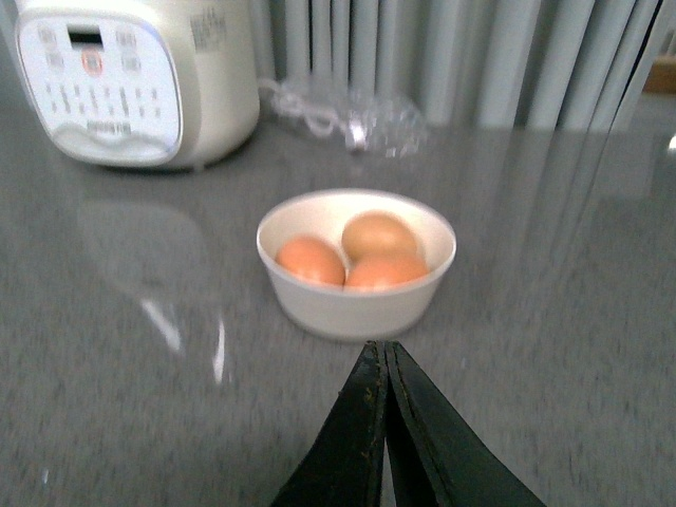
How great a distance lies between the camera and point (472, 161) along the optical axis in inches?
20.74

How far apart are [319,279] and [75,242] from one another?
8.94 inches

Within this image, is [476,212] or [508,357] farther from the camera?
[476,212]

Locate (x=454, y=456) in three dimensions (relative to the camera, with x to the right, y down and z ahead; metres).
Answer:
(0.018, 0.030, 0.064)

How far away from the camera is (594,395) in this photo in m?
0.214

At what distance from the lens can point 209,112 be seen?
42.3 centimetres

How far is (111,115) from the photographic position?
39.9 cm

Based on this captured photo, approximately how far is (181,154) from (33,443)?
0.305 metres

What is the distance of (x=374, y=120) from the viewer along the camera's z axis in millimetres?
528

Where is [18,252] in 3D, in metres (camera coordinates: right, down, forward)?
(-0.248, -0.005, 0.322)

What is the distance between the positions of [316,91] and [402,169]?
20.6 centimetres

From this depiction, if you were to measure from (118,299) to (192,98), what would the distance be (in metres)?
0.221

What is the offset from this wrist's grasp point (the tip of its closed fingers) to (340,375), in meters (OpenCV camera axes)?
(-0.007, 0.039, 0.123)

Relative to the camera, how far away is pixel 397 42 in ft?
1.961

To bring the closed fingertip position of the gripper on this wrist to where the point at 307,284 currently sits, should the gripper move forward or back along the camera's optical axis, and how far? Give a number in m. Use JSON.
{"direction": "forward", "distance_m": 0.115}

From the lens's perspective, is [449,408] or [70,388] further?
[70,388]

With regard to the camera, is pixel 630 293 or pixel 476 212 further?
pixel 476 212

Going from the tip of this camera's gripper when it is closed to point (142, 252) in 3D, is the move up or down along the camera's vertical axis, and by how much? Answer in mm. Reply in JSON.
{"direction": "up", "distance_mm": 27}

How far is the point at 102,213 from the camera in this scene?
382 mm

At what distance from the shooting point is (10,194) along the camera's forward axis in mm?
416

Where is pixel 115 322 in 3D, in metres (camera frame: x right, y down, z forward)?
(-0.137, 0.039, 0.256)

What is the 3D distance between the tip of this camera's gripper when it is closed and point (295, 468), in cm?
10.6

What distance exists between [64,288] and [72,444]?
13.5cm

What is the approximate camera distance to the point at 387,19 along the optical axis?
0.580m

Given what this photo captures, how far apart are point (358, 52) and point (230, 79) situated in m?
0.253

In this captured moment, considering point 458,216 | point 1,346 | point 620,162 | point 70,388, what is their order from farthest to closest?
point 620,162
point 458,216
point 1,346
point 70,388

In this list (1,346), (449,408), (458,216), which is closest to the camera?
(449,408)
